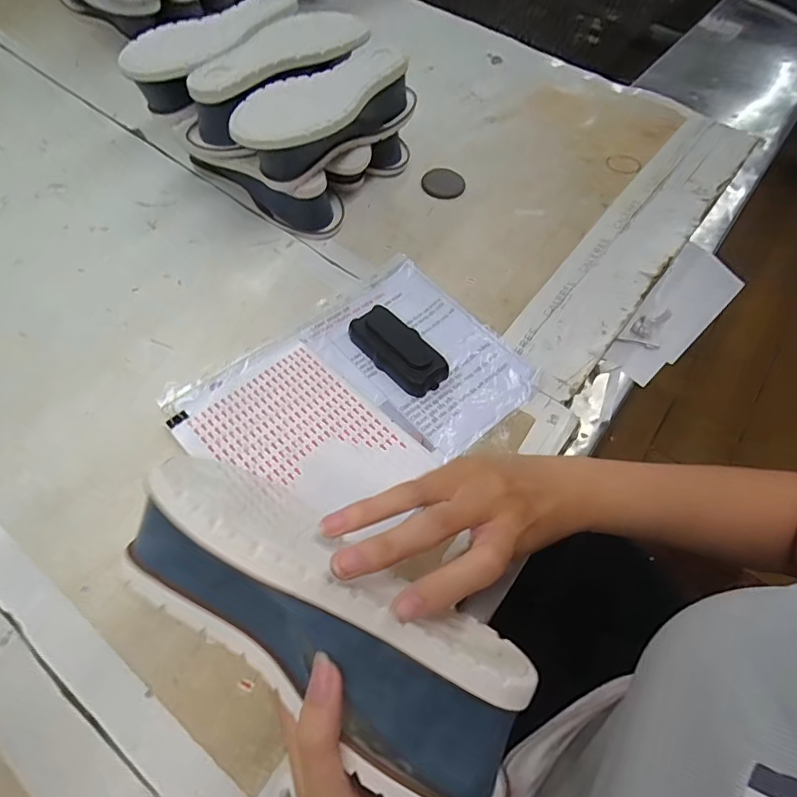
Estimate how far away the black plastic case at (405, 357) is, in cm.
49.2
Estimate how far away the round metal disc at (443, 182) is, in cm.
66.0
